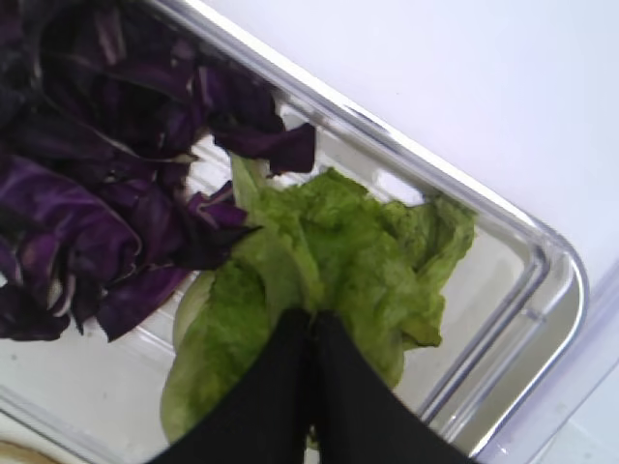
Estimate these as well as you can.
is the surface at (410, 135) closer than 100 millimeters to the camera
(yes/no) no
the surface at (157, 377) or the surface at (75, 206) nearer to camera surface at (75, 206)
I need to know which is nearer the camera, the surface at (303, 406) or the surface at (501, 259). surface at (303, 406)
